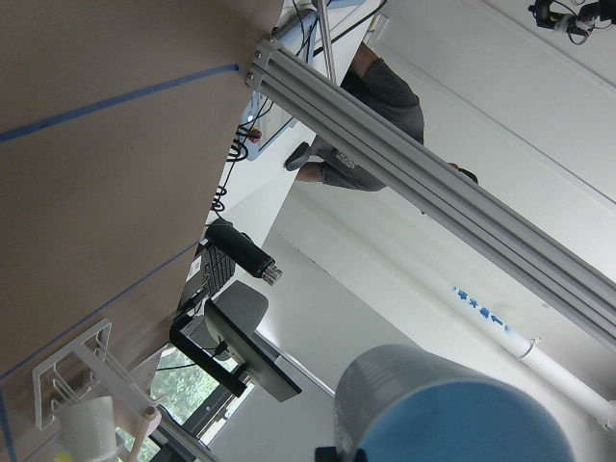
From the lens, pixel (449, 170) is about 53.6 cm away.
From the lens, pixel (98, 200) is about 51.5 cm away.
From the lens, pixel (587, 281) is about 50.8 cm away.
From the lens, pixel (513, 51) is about 211.6 cm away.
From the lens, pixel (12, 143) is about 36.5 cm away.
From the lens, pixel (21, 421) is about 73.2 cm away.
